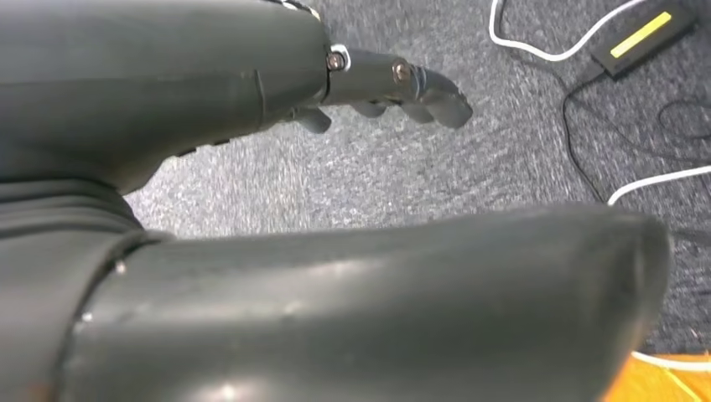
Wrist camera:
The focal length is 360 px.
Q: How far back from the lens is the spot at pixel column 665, row 358 in centimetres? Answer in JSON.
A: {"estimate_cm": 22.6}
Q: Length of the straight line joining the spot at pixel column 620, row 50 and the spot at pixel column 691, row 192 in centimetres? Answer in JSON.
A: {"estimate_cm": 11.3}
Q: If I'm looking through this camera, how far away is the spot at pixel column 620, row 50 in centimetres? Answer in JSON.
A: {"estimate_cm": 26.7}
Q: I want the depth gap: how far behind the spot at pixel column 693, row 209 is the spot at pixel column 246, row 206 in centimetres? Answer in JSON.
A: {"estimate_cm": 16.5}
Q: Depth to the spot at pixel column 694, row 189, please. Give it in centimetres. Answer in JSON.
A: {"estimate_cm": 23.3}
Q: Estimate depth: the spot at pixel column 691, row 192. Give it in centimetres. Answer in JSON.
A: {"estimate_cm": 23.4}
Q: What depth does the camera see the spot at pixel column 559, row 59 at in centimetres? Answer in JSON.
A: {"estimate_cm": 28.8}
